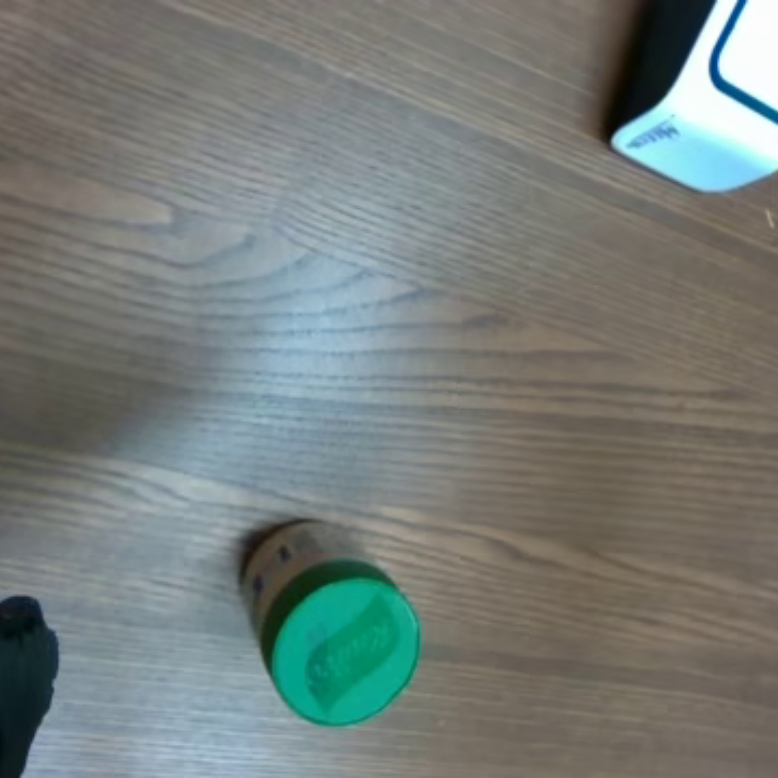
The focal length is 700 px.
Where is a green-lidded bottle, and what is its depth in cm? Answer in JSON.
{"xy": [336, 623], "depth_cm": 28.9}
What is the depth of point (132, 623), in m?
0.34
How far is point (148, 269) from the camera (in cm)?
33.0
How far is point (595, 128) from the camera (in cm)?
40.3
